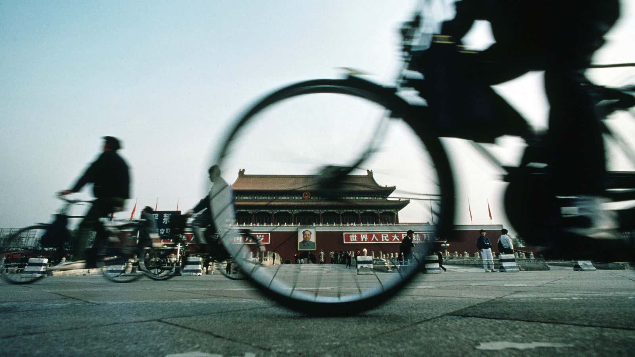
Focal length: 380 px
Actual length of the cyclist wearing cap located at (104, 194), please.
Around 1.41 metres, longest side.

